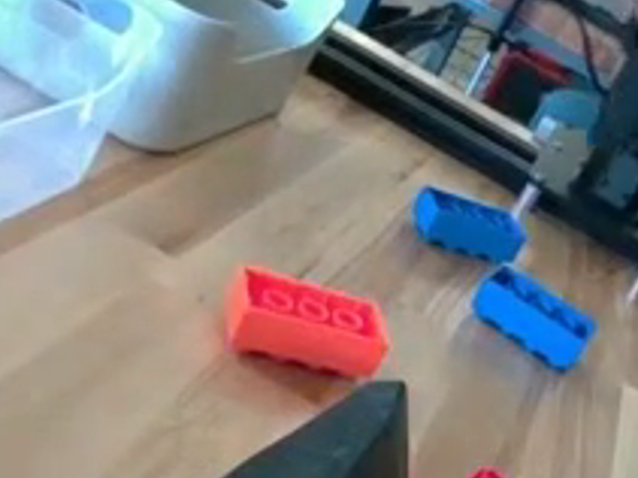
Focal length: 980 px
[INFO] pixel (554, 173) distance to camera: 0.736 metres
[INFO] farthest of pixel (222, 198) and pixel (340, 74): pixel (340, 74)
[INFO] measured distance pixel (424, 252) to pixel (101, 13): 0.212 metres
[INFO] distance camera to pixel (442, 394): 0.445 metres
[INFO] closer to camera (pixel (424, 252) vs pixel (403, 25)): pixel (424, 252)
